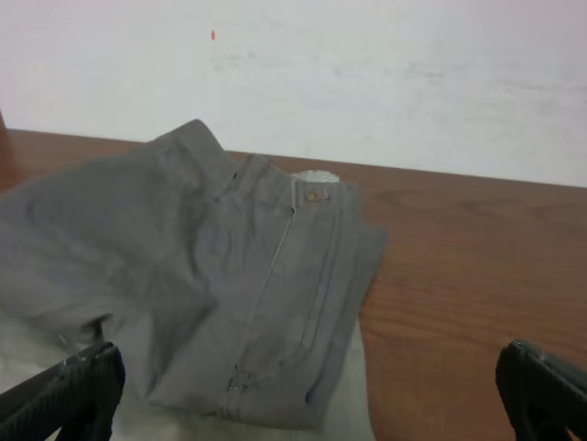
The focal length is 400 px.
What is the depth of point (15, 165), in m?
0.532
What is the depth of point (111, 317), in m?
0.237
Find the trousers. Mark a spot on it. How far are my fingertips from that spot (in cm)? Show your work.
Where the fingertips would meet: pixel (308, 362), depth: about 9.5 cm
Trousers: pixel (166, 250), depth: about 31.5 cm
Ahead = object depth - fingertip depth = 31.5 - 9.5 = 22.0 cm
Right of the fingertips: about -11.5 cm
Down from the fingertips: about -1.1 cm
Total distance = sqrt(ahead^2 + right^2 + down^2) = sqrt(22.0^2 + (-11.5)^2 + (-1.1)^2) = 24.8 cm
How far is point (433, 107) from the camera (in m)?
0.566
